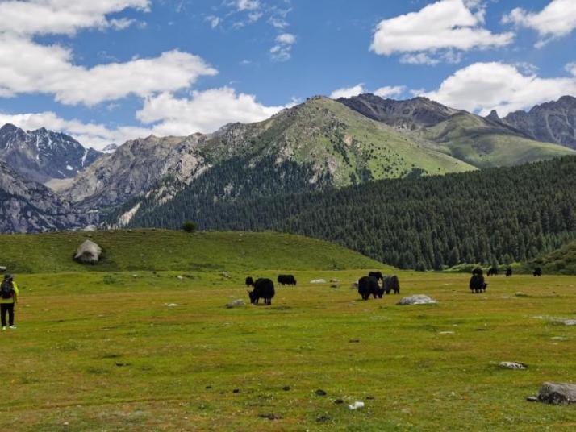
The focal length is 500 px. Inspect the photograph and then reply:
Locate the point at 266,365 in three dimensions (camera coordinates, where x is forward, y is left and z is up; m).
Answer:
(25.58, 1.09, -7.66)

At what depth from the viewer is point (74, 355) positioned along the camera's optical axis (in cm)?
2972

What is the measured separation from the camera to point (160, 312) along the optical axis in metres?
51.9

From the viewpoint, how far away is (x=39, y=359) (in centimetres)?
2834

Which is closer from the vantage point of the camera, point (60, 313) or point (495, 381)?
point (495, 381)

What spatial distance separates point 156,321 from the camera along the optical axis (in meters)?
43.9

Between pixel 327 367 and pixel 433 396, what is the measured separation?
6947 millimetres

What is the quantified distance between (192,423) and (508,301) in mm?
47447

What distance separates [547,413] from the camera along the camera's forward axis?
16141 millimetres

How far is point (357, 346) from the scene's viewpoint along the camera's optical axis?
3009 centimetres

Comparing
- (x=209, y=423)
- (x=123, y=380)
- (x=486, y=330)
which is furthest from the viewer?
(x=486, y=330)

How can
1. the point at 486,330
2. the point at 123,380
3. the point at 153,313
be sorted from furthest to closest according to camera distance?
1. the point at 153,313
2. the point at 486,330
3. the point at 123,380

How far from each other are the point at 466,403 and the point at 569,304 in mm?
39143

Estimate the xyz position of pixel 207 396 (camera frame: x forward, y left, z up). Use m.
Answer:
(19.67, 3.16, -7.13)

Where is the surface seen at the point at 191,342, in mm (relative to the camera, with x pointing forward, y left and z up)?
(32906, 6347, -8312)

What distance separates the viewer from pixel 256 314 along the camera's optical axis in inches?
1860

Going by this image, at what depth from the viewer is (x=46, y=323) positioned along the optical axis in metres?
45.5

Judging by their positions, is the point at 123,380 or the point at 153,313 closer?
the point at 123,380

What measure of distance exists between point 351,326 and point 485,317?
1143 centimetres

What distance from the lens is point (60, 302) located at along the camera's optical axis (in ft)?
221

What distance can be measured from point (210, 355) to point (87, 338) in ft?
42.2

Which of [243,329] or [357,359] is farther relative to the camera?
[243,329]

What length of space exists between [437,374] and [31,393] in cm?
1766
